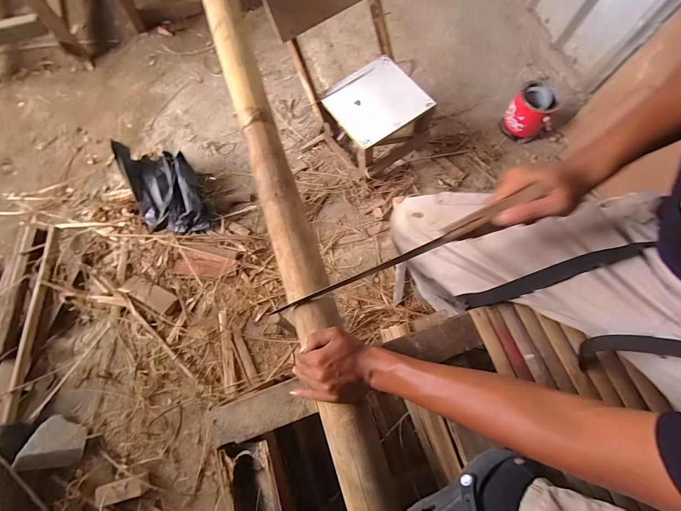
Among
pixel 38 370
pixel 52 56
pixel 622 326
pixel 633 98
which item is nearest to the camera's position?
pixel 622 326

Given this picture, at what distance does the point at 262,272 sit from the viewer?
1018 millimetres

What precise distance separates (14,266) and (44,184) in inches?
13.68

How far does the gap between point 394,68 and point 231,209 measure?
747 millimetres

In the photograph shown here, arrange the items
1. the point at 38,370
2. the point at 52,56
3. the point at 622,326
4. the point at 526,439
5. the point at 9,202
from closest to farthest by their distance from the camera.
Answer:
the point at 526,439 < the point at 622,326 < the point at 38,370 < the point at 9,202 < the point at 52,56

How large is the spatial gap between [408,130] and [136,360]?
1.187 metres

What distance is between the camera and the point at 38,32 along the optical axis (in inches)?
47.80

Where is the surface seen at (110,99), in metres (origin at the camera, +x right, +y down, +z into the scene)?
(-0.929, -0.630, 1.255)

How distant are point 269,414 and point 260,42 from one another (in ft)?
4.972

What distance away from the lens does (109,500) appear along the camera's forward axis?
30.72 inches

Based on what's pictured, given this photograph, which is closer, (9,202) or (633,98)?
(633,98)

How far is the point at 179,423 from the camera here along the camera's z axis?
0.879 m

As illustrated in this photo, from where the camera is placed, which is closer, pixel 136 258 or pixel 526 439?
pixel 526 439

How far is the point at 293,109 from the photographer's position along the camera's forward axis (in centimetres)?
129.4

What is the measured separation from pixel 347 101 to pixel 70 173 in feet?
3.479

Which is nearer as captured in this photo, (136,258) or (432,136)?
(136,258)

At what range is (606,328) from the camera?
396mm

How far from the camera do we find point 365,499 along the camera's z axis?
419mm

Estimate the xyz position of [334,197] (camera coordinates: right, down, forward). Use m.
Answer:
(-0.021, -0.211, 1.135)

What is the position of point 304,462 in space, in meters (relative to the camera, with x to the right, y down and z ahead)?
(-0.087, 0.501, 0.751)

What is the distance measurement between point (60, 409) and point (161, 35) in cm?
145.8

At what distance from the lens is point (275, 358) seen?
0.939 meters

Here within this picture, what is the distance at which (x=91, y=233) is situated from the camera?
1.068m
